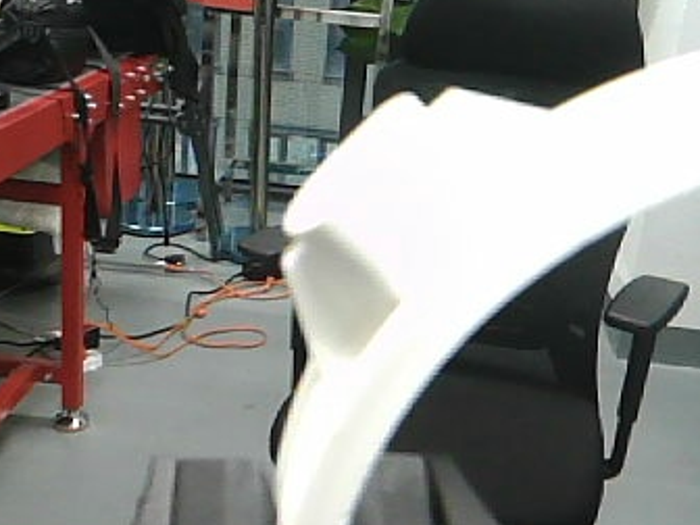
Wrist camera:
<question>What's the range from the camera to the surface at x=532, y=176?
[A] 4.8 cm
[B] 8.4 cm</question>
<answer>[B] 8.4 cm</answer>
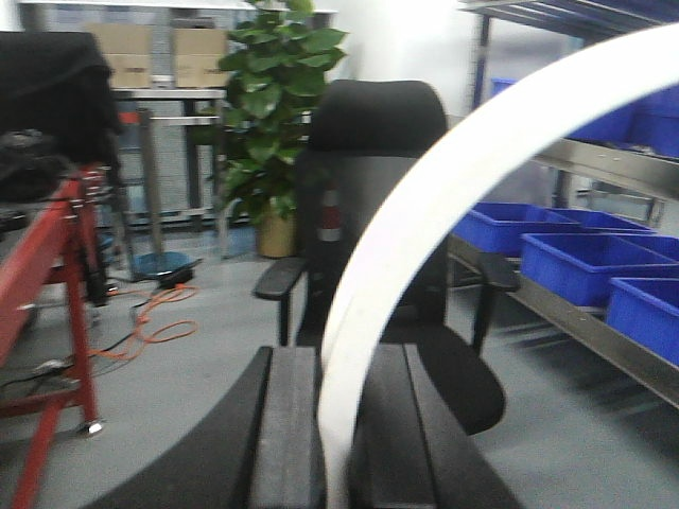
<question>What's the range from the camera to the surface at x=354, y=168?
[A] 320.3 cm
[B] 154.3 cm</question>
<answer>[B] 154.3 cm</answer>
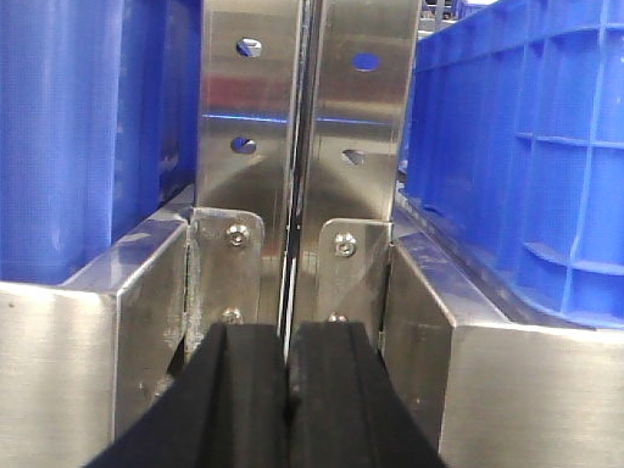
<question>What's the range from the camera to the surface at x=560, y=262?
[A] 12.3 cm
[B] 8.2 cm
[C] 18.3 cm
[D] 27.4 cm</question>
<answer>[D] 27.4 cm</answer>
